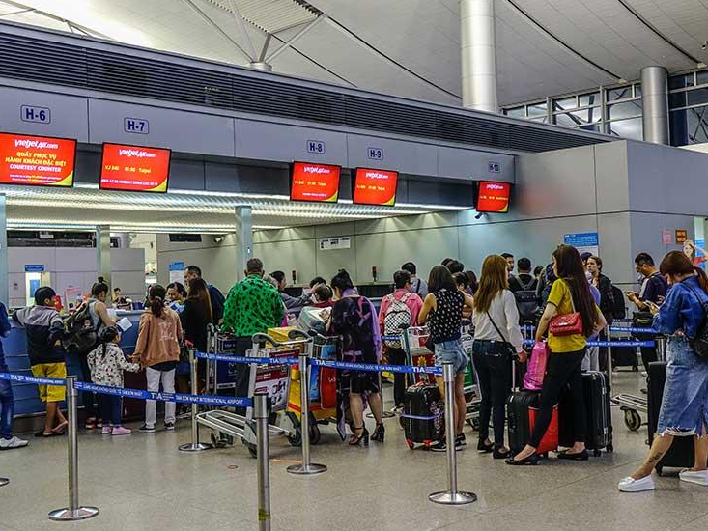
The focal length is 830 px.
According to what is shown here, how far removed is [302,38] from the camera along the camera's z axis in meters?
26.3

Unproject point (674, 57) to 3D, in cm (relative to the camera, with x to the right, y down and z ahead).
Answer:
(969, -629, 2514)

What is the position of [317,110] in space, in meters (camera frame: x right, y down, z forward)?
(-0.56, -2.36, 12.59)

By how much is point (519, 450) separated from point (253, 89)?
7.14 meters

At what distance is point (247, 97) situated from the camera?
38.1 ft

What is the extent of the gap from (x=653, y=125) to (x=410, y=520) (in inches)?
952

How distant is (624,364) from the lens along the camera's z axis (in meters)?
12.2

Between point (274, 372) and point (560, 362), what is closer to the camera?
point (560, 362)

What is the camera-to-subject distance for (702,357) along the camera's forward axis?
5151 mm

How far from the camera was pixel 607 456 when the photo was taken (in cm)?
642

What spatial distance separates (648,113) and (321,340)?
72.6ft

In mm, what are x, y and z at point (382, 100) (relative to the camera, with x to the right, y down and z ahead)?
(473, -2696, 13560)

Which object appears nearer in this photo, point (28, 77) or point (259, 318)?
point (259, 318)

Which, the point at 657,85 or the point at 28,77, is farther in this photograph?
the point at 657,85

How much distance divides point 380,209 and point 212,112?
5.07 meters

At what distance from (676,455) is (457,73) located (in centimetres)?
2329

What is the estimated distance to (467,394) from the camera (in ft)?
27.0

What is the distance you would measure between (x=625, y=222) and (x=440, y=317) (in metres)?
7.83

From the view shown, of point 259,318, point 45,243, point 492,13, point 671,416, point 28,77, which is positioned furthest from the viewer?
point 45,243

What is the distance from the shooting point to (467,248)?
15.7m

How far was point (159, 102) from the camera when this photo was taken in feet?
34.5

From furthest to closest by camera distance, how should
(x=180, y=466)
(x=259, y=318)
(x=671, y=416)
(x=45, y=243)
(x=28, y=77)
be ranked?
(x=45, y=243) → (x=28, y=77) → (x=259, y=318) → (x=180, y=466) → (x=671, y=416)

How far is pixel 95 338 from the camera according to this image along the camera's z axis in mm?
8181
